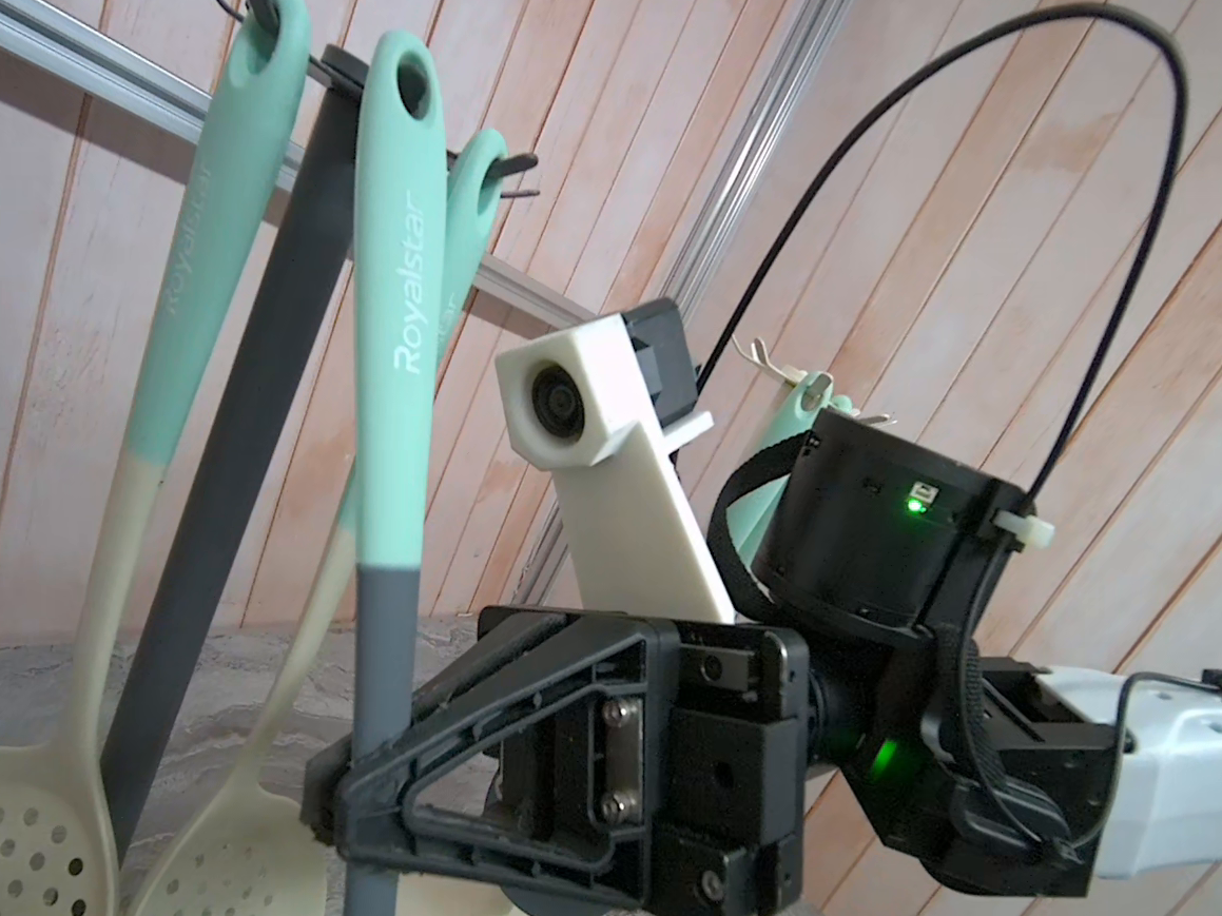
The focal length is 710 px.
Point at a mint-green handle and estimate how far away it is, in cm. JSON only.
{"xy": [252, 114], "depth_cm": 15.4}
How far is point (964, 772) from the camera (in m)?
0.218
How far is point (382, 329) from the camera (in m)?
0.142
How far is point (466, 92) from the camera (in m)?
0.584
